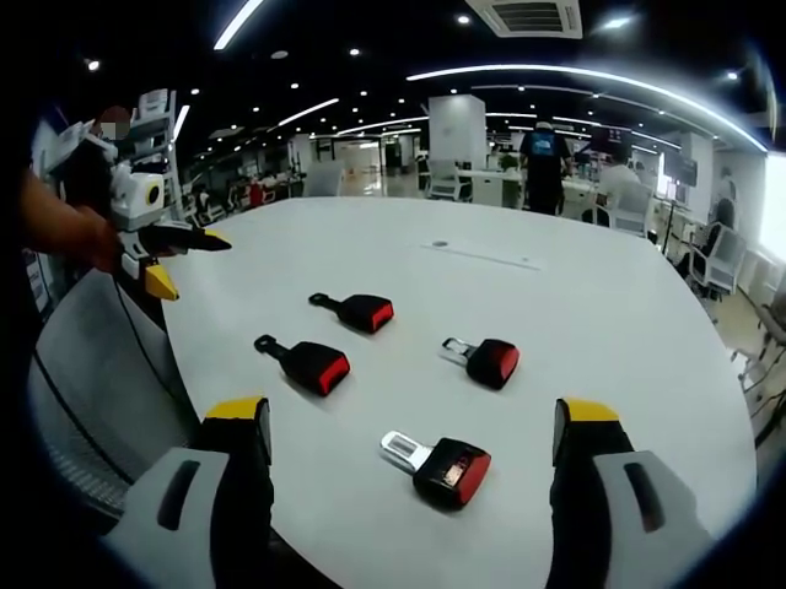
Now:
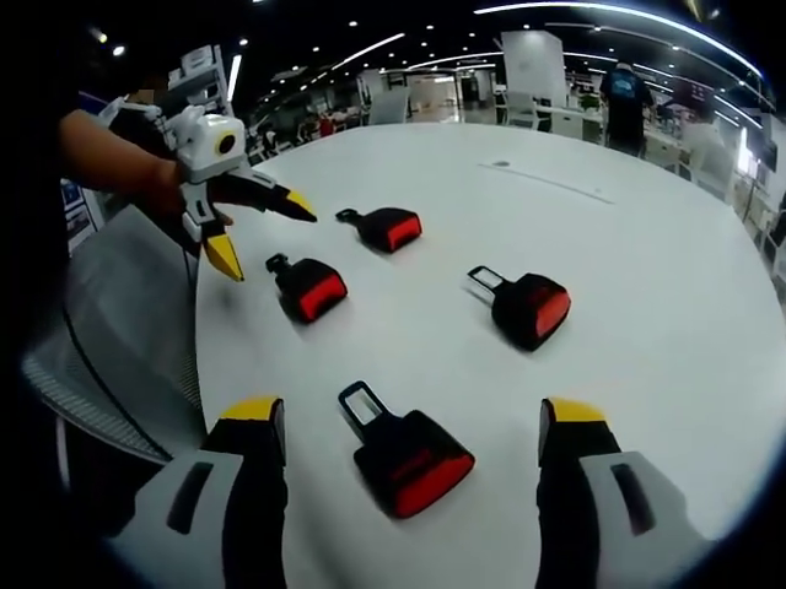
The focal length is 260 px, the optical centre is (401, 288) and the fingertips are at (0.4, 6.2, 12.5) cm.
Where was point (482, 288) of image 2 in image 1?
[454, 354]
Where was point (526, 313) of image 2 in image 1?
[493, 367]
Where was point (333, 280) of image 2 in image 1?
[341, 360]
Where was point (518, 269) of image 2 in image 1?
[476, 336]
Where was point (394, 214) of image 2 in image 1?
[371, 301]
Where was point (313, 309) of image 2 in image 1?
[327, 385]
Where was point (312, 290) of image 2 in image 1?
[327, 369]
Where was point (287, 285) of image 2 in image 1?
[295, 365]
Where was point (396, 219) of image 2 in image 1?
[376, 306]
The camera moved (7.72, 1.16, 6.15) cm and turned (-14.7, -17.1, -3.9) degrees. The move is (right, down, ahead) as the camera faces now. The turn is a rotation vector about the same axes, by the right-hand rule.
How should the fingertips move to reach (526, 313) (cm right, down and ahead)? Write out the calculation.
In image 1: (493, 367)
Lens distortion: small
Without the rotation = (493, 367) rotated by (14.7, 17.1, 3.9) degrees = (582, 314)
Shift in x = 582 - 526 = 56 px
Pixels from centre = 582 - 401 = 181 px
Depth = (focal length * move right - pixels from centre * move ahead) / shift = (260 * 7.72 - 181 * 6.15) / 56 = (2007.2 - 1113.15) / 56 = 894.05 / 56 = 16.0 cm
Right of the camera ≈ 8.4 cm
Down from the camera ≈ 1.7 cm
Offset = (right, down, depth) - fingertips = (8.4, 1.7, 16.0) - (0.4, 6.2, 12.5) = (8.0, -4.5, 3.5) cm
Between the fingers? no
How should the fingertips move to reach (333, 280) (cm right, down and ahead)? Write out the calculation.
In image 1: (341, 360)
Lens distortion: small
Without the rotation = (341, 360) rotated by (14.7, 17.1, 3.9) degrees = (418, 289)
Shift in x = 418 - 333 = 85 px
Pixels from centre = 418 - 401 = 17 px
Depth = (focal length * move right - pixels from centre * move ahead) / shift = (260 * 7.72 - 17 * 6.15) / 85 = (2007.2 - 104.55) / 85 = 1902.65 / 85 = 22.4 cm
Right of the camera = (x - centre x) * depth / focal length = (333 - 401) * 22.4 / 260 = -5.9 cm
Down from the camera = (y - centre y) * depth / focal length = (280 - 288) * 22.4 / 260 = -0.7 cm
Offset = (right, down, depth) - fingertips = (-5.9, -0.7, 22.4) - (0.4, 6.2, 12.5) = (-6.3, -6.9, 9.9) cm
Between the fingers? no
